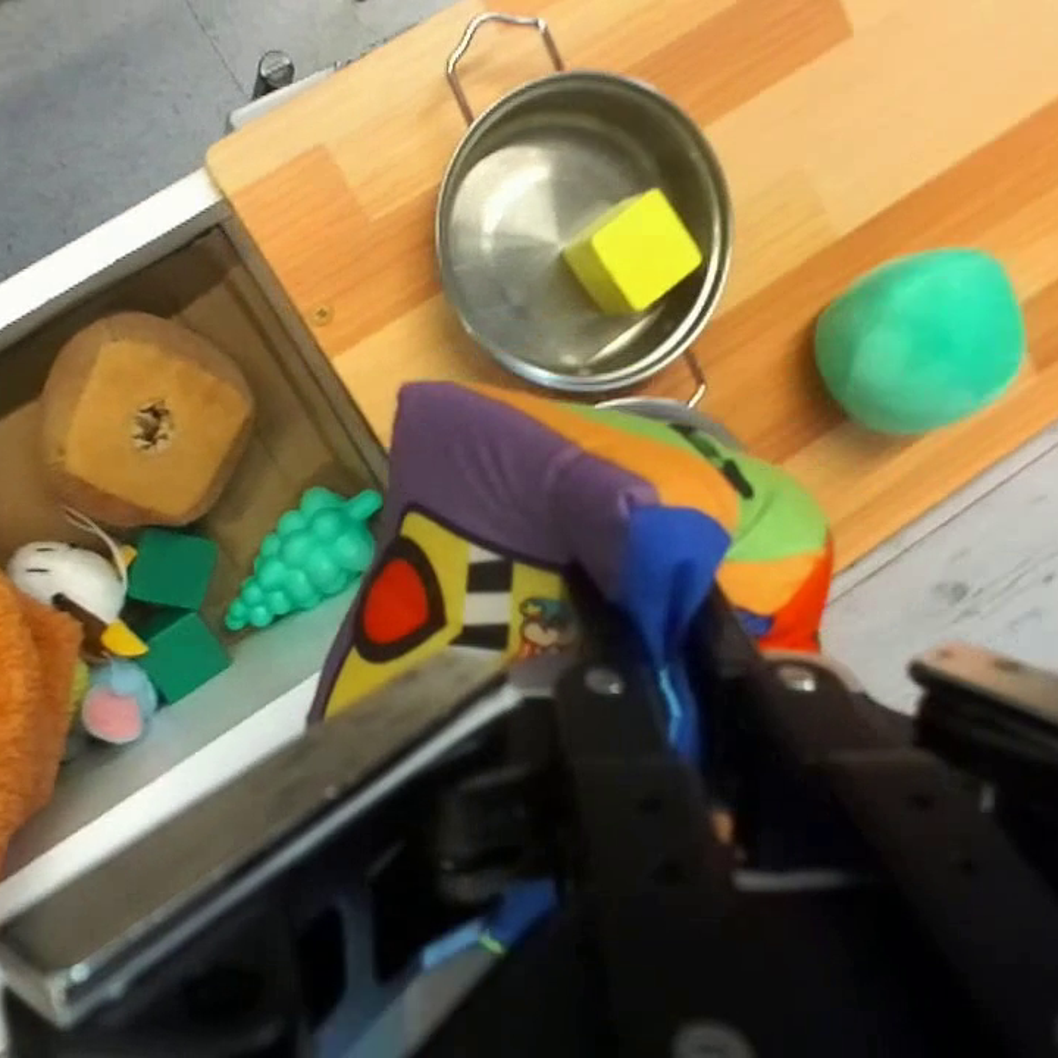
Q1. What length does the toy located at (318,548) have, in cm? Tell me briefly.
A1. Maybe 7.3 cm.

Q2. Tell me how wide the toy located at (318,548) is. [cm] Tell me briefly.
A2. roughly 3.5 cm

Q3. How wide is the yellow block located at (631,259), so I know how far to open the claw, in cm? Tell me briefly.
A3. Close to 3.7 cm.

